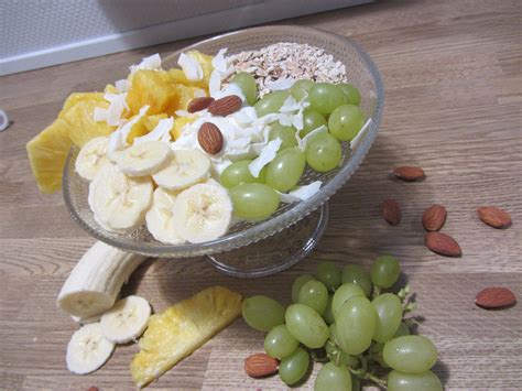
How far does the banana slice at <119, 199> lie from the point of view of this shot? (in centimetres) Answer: 35.0 centimetres
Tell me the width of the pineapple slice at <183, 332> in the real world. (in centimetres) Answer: 2.5 centimetres
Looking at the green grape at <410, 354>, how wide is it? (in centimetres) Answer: 1.6 centimetres
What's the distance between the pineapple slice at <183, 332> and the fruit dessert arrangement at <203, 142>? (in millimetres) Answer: 99 millimetres
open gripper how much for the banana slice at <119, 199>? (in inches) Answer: 1.3 inches
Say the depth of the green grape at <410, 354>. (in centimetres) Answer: 31.1 centimetres
